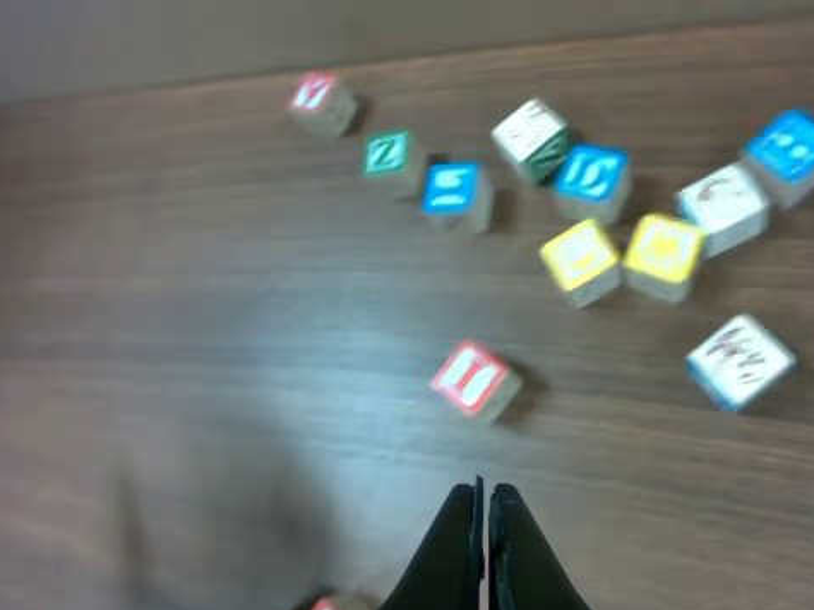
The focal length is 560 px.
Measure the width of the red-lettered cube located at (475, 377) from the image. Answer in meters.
0.039 m
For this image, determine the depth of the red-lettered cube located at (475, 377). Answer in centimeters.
27.8 cm
